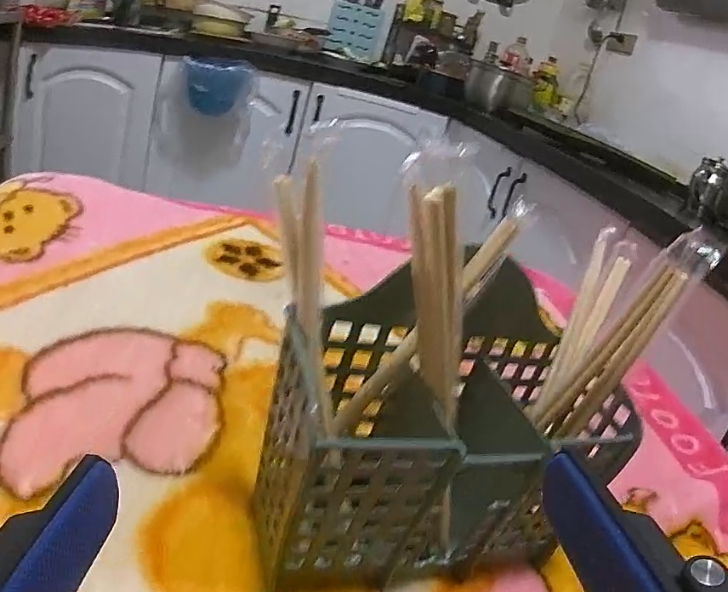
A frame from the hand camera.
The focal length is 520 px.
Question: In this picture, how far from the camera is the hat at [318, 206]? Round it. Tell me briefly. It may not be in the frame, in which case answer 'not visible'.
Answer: not visible

